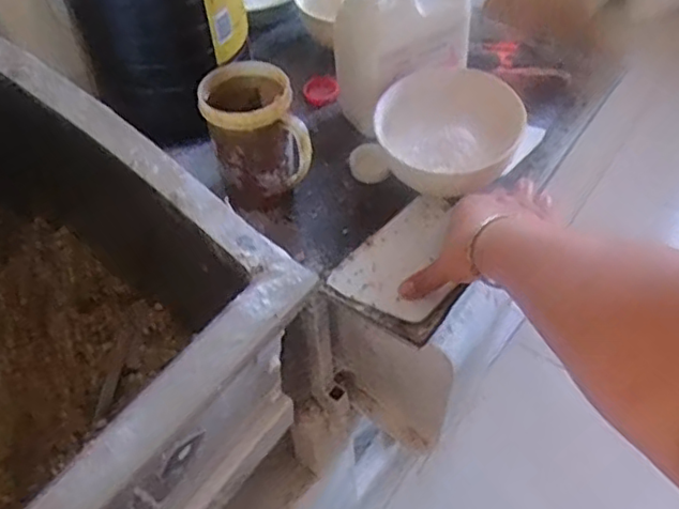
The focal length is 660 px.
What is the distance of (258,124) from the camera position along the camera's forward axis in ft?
1.94

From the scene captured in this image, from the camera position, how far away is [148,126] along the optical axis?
29.43 inches

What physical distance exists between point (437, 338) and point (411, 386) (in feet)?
0.31

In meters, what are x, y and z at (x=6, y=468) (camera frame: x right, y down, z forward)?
(-0.302, 0.195, 0.596)

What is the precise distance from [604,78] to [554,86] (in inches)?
67.54

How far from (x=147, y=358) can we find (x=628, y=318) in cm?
43.1

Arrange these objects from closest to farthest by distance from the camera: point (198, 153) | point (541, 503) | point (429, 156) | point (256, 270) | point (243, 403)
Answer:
1. point (256, 270)
2. point (243, 403)
3. point (429, 156)
4. point (198, 153)
5. point (541, 503)

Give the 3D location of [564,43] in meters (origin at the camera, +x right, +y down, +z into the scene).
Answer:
(0.797, -0.748, 2.324)

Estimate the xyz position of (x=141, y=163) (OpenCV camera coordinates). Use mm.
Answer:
(-132, -61, 440)

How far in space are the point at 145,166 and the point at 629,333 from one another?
312mm

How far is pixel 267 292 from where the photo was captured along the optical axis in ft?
1.38

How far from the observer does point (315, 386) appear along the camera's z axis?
763mm

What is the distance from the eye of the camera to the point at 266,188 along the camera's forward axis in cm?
62.6

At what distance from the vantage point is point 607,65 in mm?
2323

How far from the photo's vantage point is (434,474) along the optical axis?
1.22m

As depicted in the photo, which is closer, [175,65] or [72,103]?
[72,103]

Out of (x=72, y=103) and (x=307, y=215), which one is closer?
(x=72, y=103)

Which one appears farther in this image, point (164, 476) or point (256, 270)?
point (164, 476)

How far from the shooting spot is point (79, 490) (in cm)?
34.8

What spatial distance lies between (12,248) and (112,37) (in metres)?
0.24

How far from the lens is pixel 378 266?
2.050ft

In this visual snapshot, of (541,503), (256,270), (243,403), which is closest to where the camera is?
(256,270)

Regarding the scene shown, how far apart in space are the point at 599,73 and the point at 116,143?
225.1 centimetres
